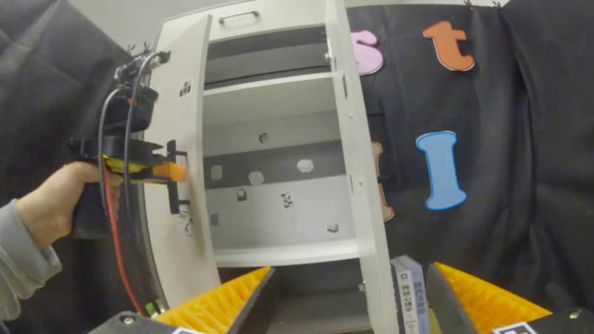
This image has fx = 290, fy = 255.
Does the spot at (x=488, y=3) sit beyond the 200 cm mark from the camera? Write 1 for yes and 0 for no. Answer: 0
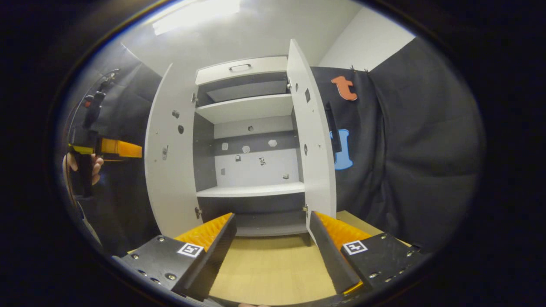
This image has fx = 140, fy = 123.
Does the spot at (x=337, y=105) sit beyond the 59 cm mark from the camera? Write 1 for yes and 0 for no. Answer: 1
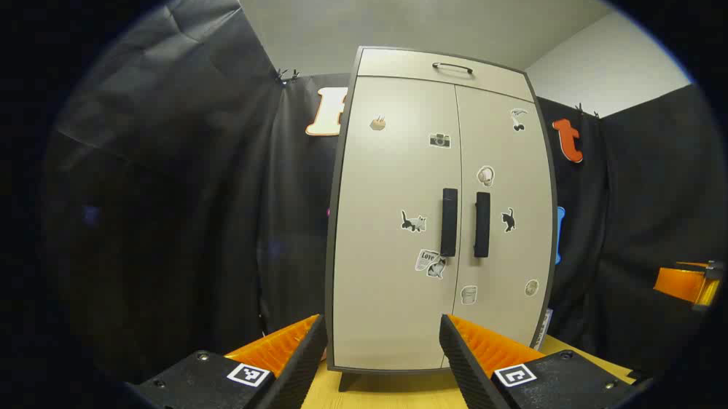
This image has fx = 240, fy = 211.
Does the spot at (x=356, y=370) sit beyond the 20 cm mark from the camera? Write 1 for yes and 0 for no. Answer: 1
